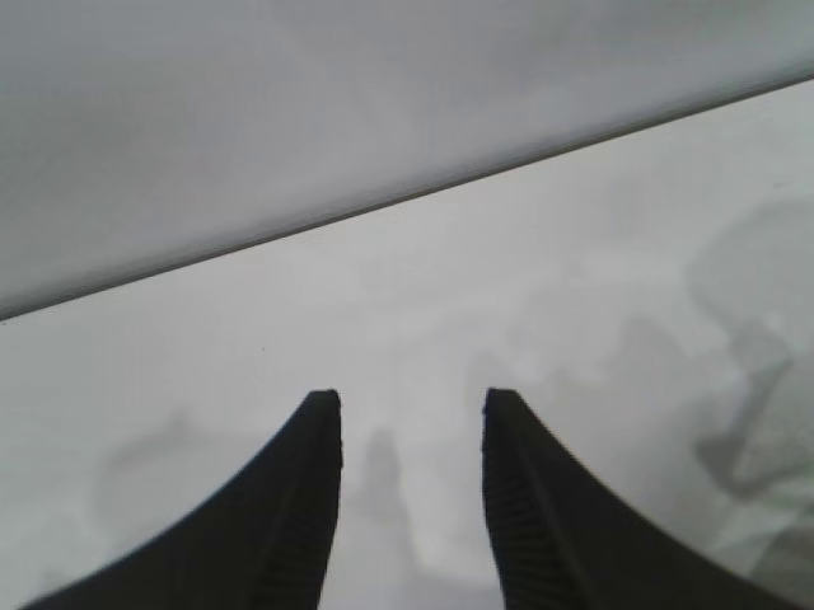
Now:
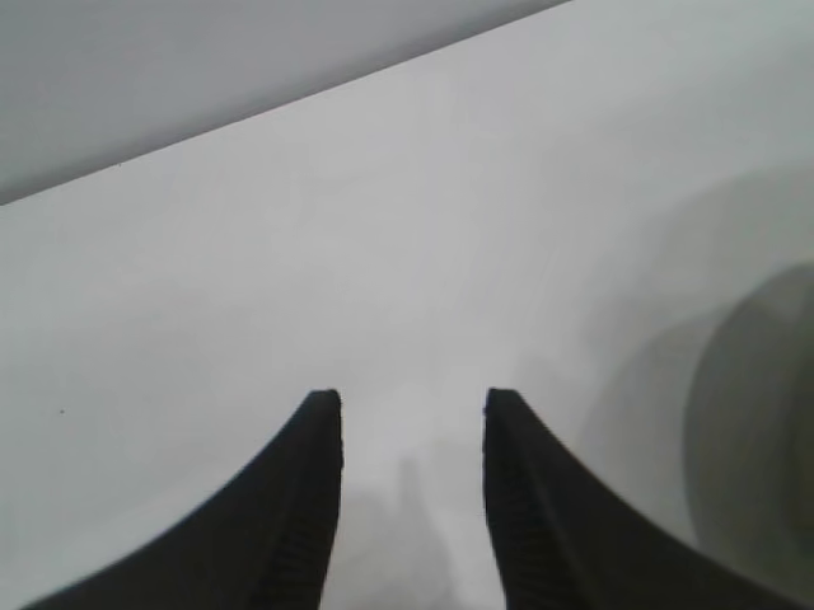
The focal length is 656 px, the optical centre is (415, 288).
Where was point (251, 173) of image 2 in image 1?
[181, 343]
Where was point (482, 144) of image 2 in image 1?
[479, 324]
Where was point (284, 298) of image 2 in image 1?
hidden
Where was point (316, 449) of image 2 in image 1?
on the gripper
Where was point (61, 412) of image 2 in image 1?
out of view
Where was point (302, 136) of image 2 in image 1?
[253, 295]
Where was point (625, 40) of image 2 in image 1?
[657, 197]
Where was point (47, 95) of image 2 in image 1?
out of view
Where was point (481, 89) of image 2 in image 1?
[483, 248]
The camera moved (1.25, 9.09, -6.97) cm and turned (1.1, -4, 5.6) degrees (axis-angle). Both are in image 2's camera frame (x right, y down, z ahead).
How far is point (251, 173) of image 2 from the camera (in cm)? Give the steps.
In image 1: (181, 343)
Lens distortion: small
With the camera's turn undone = (181, 343) rotated by (-1.1, 4, -5.6) degrees = (238, 374)
Disparity in y = 374 - 173 = 201 px
Pixels from centre = 374 - 288 = 86 px
Depth = (focal length * move down - pixels from centre * move ahead) / disparity = (656 * 9.09 - 86 * (-6.97)) / 201 = (5963.04 - (-599.42)) / 201 = 6562.46 / 201 = 32.6 cm
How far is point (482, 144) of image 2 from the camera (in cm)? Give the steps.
In image 1: (479, 324)
Lens distortion: small
With the camera's turn undone = (479, 324) rotated by (-1.1, 4, -5.6) degrees = (530, 328)
Disparity in y = 328 - 144 = 184 px
Pixels from centre = 328 - 288 = 40 px
Depth = (focal length * move down - pixels from centre * move ahead) / disparity = (656 * 9.09 - 40 * (-6.97)) / 184 = (5963.04 - (-278.8)) / 184 = 6241.84 / 184 = 33.9 cm
